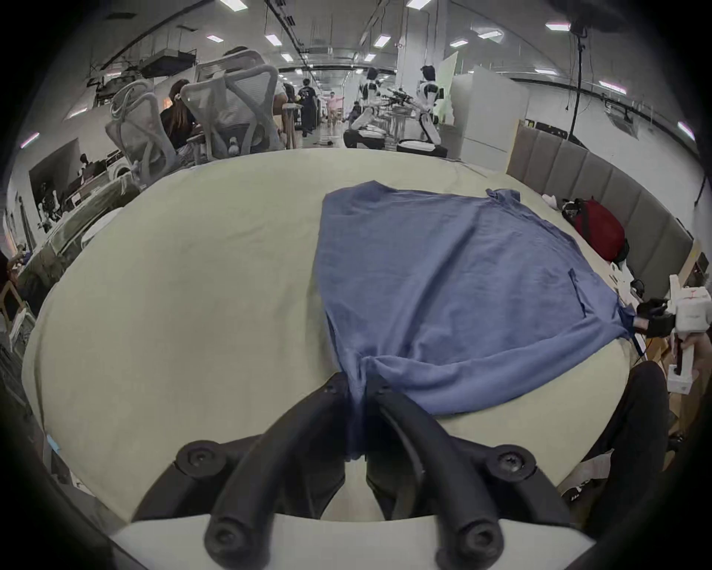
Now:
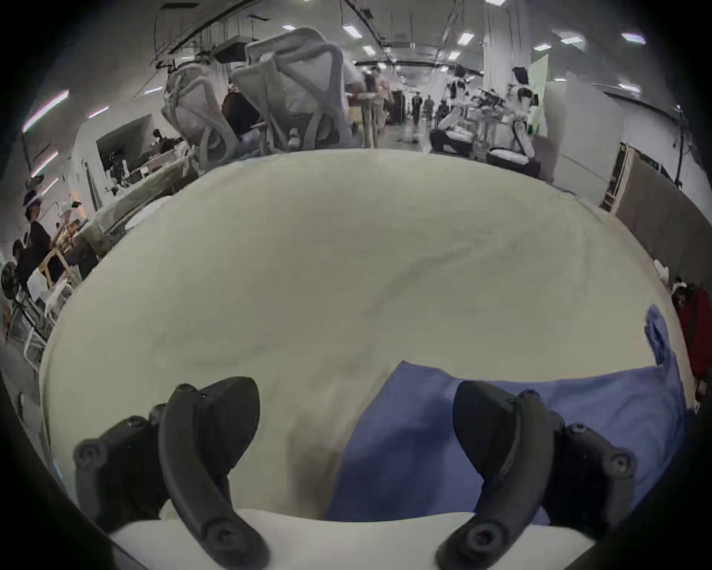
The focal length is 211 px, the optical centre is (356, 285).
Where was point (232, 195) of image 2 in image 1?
[199, 187]
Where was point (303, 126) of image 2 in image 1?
[241, 135]
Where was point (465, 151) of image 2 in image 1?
[377, 147]
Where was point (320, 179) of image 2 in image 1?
[265, 170]
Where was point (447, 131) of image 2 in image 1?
[360, 131]
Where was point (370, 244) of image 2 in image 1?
[308, 191]
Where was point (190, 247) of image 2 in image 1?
[185, 213]
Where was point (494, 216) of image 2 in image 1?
[381, 175]
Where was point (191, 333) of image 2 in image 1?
[214, 237]
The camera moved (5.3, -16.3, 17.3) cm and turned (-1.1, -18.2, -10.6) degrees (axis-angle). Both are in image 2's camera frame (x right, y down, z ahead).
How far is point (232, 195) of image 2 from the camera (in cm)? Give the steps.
Same point in image 1: (199, 187)
Lens distortion: too large to triangulate
Depth by eye: about 42.3 cm
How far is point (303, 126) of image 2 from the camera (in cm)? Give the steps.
Same point in image 1: (241, 135)
Lens distortion: too large to triangulate
Depth by eye: about 76.5 cm
